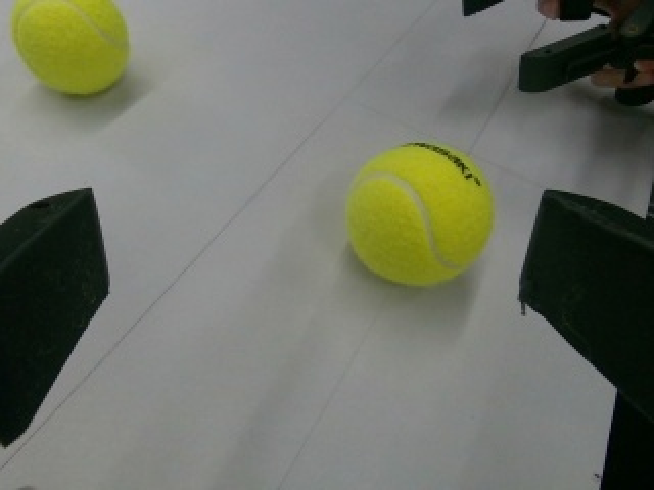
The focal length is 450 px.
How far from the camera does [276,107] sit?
299mm

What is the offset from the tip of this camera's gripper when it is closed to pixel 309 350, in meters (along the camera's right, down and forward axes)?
(-0.003, 0.053, 0.095)

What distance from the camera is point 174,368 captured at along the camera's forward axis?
18.7cm

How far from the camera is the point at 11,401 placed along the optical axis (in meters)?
0.061

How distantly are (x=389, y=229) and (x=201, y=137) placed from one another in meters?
0.146

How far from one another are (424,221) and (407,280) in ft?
0.107

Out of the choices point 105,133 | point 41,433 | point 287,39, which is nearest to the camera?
point 41,433

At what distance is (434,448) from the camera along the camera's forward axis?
0.187 meters

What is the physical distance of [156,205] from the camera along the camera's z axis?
237 mm

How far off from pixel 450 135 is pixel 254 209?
0.148 meters

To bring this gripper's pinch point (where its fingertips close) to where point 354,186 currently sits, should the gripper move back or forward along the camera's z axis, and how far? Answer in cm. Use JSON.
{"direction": "forward", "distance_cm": 10.0}

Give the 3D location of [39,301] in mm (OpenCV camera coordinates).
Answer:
(-46, 9, 67)

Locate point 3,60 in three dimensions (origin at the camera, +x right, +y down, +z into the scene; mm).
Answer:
(-226, -130, 287)

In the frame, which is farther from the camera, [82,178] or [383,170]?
[82,178]

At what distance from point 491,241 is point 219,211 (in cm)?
15.2

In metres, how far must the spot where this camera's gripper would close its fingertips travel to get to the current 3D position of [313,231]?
0.135

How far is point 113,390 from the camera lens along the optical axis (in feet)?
0.582

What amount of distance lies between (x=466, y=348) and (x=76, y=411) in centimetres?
17.4

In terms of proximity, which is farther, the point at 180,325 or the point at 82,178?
the point at 82,178

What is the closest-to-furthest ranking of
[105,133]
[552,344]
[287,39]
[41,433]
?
[41,433] < [552,344] < [105,133] < [287,39]

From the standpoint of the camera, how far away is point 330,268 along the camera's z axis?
0.230 metres

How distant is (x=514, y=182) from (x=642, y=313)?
0.761 ft

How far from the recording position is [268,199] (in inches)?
9.89

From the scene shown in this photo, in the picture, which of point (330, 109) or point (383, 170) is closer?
point (383, 170)

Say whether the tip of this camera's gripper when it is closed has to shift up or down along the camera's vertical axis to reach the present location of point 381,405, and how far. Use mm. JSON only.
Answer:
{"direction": "down", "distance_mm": 74}

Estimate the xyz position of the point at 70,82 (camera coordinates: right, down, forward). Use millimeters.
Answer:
(-154, -98, 252)

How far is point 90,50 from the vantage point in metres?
0.243
